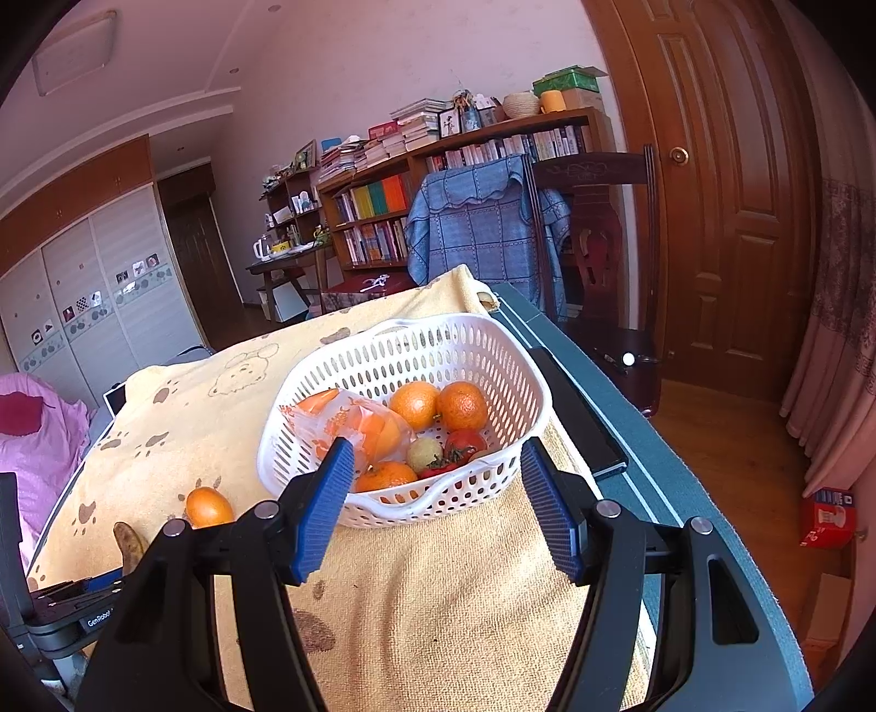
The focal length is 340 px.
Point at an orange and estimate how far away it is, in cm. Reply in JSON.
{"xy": [460, 401], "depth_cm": 23.1}
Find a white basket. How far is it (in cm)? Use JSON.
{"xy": [442, 349], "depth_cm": 28.0}
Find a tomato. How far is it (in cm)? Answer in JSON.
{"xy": [464, 443], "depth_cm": 21.2}
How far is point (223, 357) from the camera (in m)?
0.478
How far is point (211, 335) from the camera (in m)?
3.476
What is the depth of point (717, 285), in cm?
90.8
